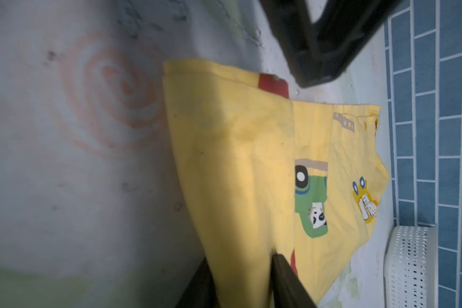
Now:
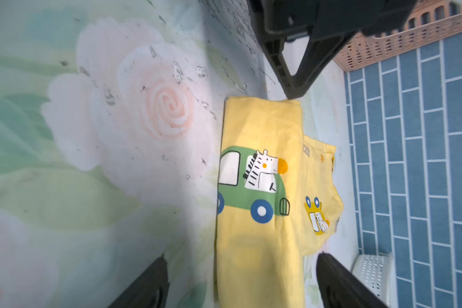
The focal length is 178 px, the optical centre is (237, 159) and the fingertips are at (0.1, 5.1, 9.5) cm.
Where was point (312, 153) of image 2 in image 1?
[356, 125]
